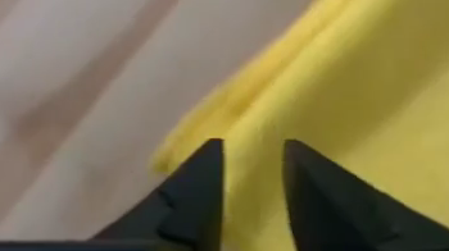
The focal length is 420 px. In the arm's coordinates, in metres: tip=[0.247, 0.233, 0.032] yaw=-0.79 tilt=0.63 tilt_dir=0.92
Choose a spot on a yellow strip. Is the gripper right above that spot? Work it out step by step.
Yellow strip: at (250, 194)
Spot straight below the gripper: (262, 165)
Offset right in the image ≈ -0.003 m
Offset up in the image ≈ -0.008 m
Image right, in the arm's axes = (cos(yaw), sin(yaw)) = (cos(-0.79), sin(-0.79)) = (0.704, -0.710)
Image up, in the arm's axes = (-sin(yaw), cos(yaw)) = (0.710, 0.704)
Move = offset right × image right + offset up × image up = -0.003 × (0.704, -0.710) + (-0.008) × (0.710, 0.704) = (-0.008, -0.004) m
Target = tip + move = (0.247, 0.233) + (-0.008, -0.004) = (0.239, 0.229) m
Distance to move = √((-0.008)² + (-0.004)²) = 0.009 m
Lined up (within 0.02 m)? 0.009 < 0.02, so yes
